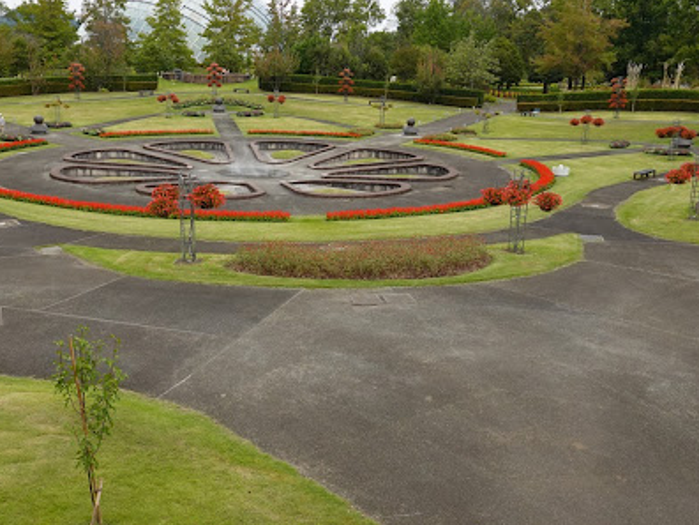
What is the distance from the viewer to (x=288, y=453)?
1213 centimetres

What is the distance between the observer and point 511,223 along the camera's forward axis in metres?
31.4

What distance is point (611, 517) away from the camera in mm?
10806

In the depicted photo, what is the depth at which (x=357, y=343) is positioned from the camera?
674 inches

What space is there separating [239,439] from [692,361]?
1161cm

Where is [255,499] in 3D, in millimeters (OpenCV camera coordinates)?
(-1528, 3791, 10547)

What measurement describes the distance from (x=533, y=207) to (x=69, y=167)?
30887 mm

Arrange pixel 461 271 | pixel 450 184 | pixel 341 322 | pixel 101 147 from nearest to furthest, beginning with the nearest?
1. pixel 341 322
2. pixel 461 271
3. pixel 450 184
4. pixel 101 147

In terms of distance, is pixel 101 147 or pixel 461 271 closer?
pixel 461 271

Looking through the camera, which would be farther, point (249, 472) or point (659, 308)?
point (659, 308)

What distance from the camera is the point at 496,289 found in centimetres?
2222

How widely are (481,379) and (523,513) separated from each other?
15.7 feet

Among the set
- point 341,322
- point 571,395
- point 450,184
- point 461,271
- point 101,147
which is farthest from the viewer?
point 101,147

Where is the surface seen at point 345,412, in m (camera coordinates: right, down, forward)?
(-0.11, 3.09, 13.63)

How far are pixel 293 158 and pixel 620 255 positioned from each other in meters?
31.6

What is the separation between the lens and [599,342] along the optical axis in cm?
1791

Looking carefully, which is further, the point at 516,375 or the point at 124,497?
the point at 516,375

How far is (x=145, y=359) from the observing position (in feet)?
52.0

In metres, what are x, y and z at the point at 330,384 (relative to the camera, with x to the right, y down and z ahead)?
(-0.44, 2.74, 14.84)

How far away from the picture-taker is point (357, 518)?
1033 cm

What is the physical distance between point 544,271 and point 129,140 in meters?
45.3

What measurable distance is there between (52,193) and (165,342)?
25.0 meters

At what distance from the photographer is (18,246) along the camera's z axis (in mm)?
25929
